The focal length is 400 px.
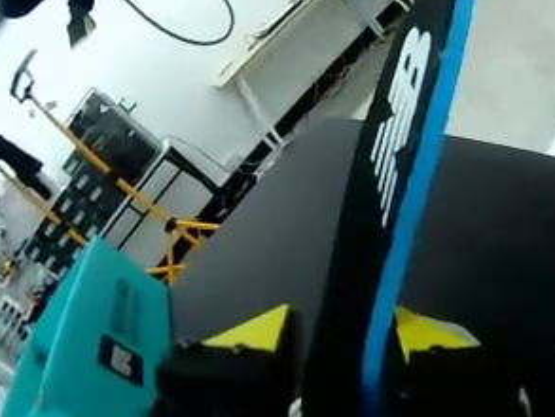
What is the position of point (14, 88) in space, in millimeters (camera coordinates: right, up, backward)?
(-1595, 646, -1915)

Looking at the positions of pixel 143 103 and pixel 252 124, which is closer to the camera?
pixel 143 103

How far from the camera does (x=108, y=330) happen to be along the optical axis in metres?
0.435

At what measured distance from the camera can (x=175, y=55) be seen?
2.749 metres

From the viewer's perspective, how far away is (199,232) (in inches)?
107.04

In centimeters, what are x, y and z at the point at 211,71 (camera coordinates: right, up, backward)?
(-52.0, 101.8, -286.0)

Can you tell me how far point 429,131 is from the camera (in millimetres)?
87

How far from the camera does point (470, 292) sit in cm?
23.2

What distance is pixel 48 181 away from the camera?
2378 millimetres

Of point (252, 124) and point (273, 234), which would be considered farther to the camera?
point (252, 124)

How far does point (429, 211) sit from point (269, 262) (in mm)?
213

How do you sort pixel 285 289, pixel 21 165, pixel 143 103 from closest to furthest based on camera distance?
1. pixel 285 289
2. pixel 21 165
3. pixel 143 103

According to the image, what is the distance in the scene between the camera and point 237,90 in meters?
2.973

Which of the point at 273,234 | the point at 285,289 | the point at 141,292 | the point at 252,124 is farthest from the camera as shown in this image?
the point at 252,124

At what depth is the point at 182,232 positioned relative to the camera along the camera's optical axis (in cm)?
260.9

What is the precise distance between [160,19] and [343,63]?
61.59 inches

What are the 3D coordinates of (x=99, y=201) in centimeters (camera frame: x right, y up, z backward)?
(-125.5, 2.1, -261.0)

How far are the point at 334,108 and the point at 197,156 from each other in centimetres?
111.0

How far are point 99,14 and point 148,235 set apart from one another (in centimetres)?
176.7

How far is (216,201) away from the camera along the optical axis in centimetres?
313.2

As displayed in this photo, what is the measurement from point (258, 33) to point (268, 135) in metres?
0.828

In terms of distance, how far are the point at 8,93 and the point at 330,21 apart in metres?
2.690

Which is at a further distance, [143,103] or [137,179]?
[143,103]
